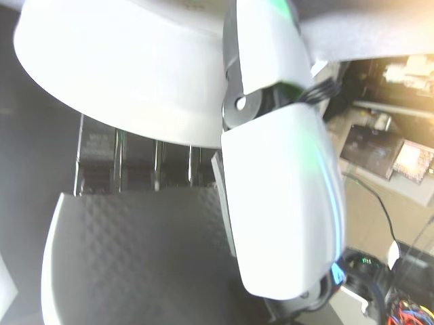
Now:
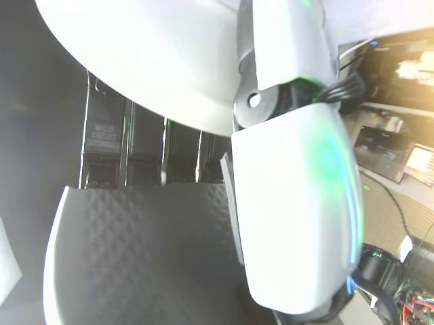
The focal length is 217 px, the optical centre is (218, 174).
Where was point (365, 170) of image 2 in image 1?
[356, 167]
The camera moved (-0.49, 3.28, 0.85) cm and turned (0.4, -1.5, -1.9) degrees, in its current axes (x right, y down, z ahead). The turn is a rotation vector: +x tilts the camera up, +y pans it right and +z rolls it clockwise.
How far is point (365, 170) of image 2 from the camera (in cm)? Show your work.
In image 1: (356, 167)
Lens distortion: too large to triangulate
Depth ≈ 183.8 cm
